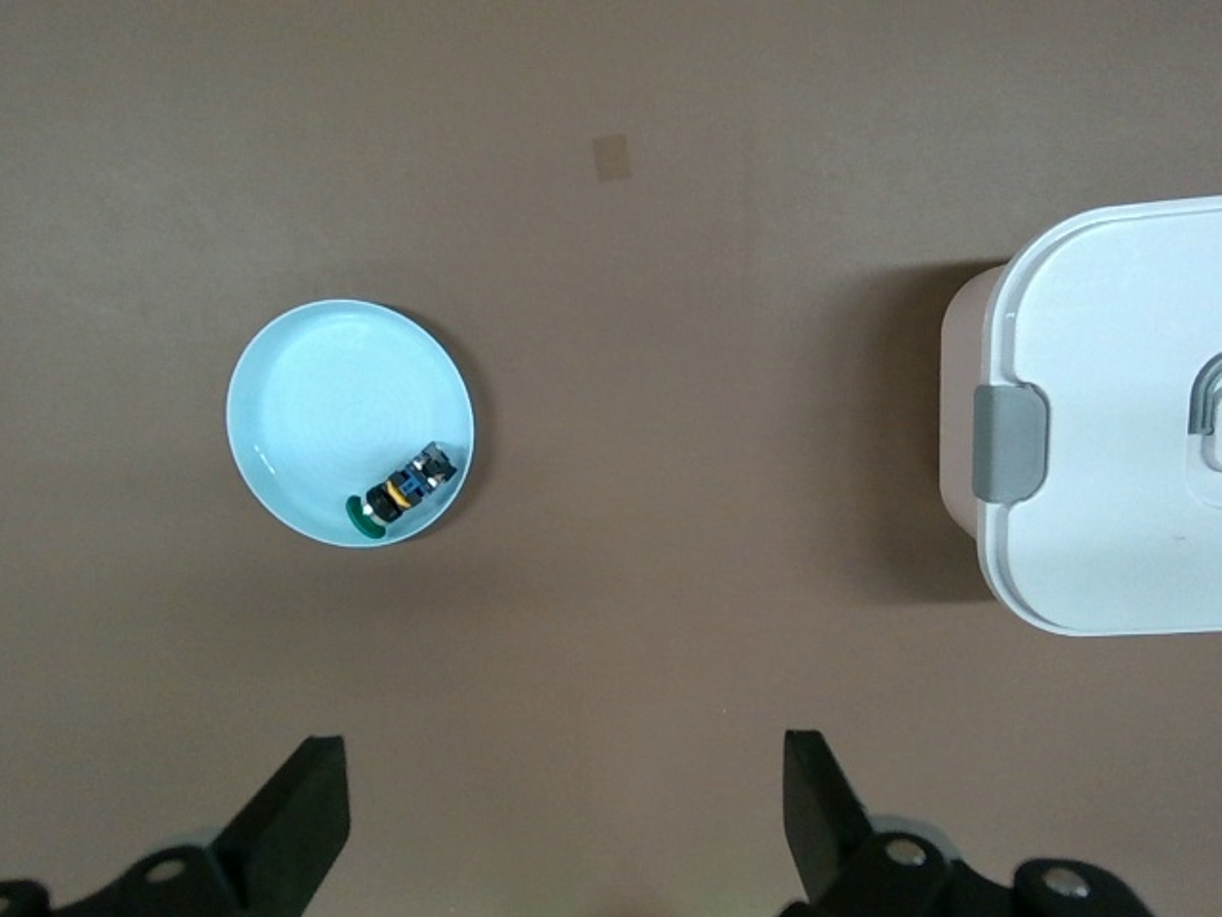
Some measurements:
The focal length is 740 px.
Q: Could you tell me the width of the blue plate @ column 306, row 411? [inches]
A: Probably around 7.4 in.
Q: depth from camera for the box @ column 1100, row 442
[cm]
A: Roughly 40.6 cm from the viewpoint.
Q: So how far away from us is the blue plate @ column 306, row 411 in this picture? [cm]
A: I'd say 56.2 cm.
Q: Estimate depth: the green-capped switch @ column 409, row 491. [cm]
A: Estimated at 53.2 cm.
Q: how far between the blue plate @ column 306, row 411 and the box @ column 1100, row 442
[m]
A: They're about 0.529 m apart.
